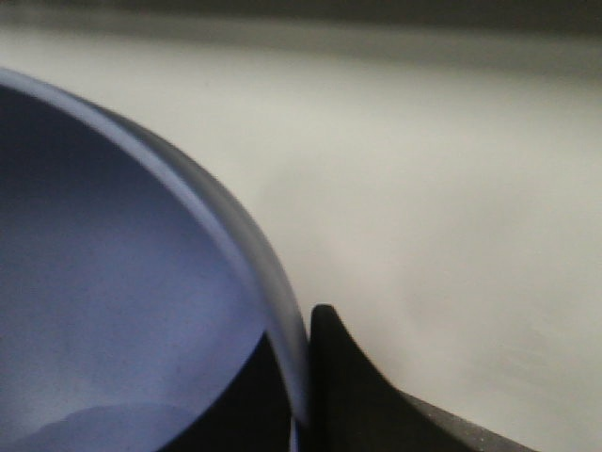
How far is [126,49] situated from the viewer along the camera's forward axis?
383mm

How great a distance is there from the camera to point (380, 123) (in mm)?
304

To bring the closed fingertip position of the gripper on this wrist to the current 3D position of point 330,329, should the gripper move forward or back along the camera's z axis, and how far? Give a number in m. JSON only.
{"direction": "back", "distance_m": 0.018}

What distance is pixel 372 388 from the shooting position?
77 millimetres

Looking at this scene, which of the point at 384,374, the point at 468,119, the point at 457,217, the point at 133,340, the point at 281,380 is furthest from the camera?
the point at 384,374

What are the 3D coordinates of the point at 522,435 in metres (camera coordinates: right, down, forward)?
(0.162, 0.163, 0.346)

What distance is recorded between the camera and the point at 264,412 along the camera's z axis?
0.07 m

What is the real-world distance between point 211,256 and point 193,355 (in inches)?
1.29

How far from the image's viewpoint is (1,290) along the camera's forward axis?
14.0cm

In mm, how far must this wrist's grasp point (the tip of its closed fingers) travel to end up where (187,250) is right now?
45

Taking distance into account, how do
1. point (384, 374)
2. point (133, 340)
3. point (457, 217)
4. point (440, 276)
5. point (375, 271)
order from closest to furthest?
point (133, 340) < point (457, 217) < point (440, 276) < point (375, 271) < point (384, 374)

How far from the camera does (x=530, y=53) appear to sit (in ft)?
0.81

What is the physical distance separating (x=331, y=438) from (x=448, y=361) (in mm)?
310

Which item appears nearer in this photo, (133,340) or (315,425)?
(315,425)

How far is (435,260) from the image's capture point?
32.4cm

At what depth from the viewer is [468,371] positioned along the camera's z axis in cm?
34.8

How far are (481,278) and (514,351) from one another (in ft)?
0.19

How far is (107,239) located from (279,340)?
0.07 meters

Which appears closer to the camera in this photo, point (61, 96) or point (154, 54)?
point (61, 96)

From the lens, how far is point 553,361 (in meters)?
0.31

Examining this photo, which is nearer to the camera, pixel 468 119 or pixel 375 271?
pixel 468 119

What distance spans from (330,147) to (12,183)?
0.23 m

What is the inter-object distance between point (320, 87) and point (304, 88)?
0.01 m

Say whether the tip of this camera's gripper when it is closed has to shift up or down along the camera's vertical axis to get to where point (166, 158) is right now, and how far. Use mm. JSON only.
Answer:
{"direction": "up", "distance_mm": 44}

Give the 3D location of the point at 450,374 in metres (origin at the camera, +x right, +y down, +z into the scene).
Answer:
(0.112, 0.122, 0.358)

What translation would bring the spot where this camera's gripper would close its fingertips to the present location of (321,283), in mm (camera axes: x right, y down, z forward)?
(13, 25, 270)

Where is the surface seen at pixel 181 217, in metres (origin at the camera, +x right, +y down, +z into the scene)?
(-0.035, 0.001, 0.132)
